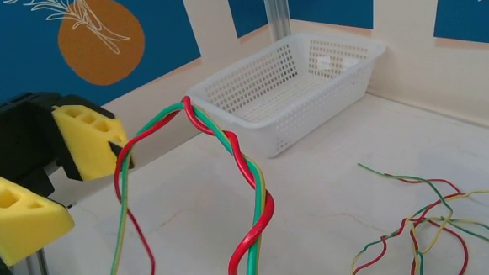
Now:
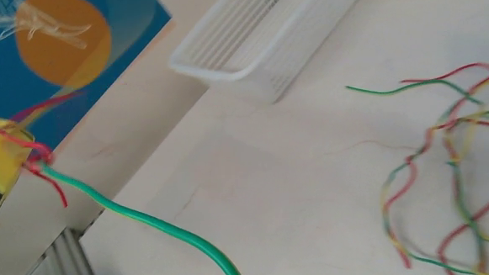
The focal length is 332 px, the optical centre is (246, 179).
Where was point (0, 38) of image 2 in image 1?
[48, 18]
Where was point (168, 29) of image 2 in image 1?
[195, 65]
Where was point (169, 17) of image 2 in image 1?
[199, 55]
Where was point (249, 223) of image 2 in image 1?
[224, 255]
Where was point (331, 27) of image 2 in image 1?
[335, 112]
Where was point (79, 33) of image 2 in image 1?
[118, 39]
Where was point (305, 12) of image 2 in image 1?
[321, 94]
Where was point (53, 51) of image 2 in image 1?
[88, 46]
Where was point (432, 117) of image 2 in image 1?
[402, 210]
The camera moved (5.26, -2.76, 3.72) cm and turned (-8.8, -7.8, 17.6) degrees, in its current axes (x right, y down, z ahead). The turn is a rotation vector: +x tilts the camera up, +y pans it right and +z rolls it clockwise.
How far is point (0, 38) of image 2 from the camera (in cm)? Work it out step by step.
Match in image 1: (48, 18)
Lens distortion: small
Corrected for the turn = (48, 18) rotated by (8.8, 7.8, -17.6) degrees = (47, 30)
Shift in x = 47 − 0 = 47 px
Pixels from centre = 47 − 246 = -199 px
Depth = (focal length × move right − pixels from centre × move ahead) / shift = (332 × 5.26 − (-199) × 3.72) / 47 = (1746.32 − (-740.28)) / 47 = 2486.6 / 47 = 52.9 cm
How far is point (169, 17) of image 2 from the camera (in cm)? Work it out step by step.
Match in image 1: (199, 55)
Lens distortion: small
Corrected for the turn = (199, 55) rotated by (8.8, 7.8, -17.6) degrees = (197, 11)
Shift in x = 197 − 169 = 28 px
Pixels from centre = 197 − 246 = -49 px
Depth = (focal length × move right − pixels from centre × move ahead) / shift = (332 × 5.26 − (-49) × 3.72) / 28 = (1746.32 − (-182.28)) / 28 = 1928.6 / 28 = 68.9 cm
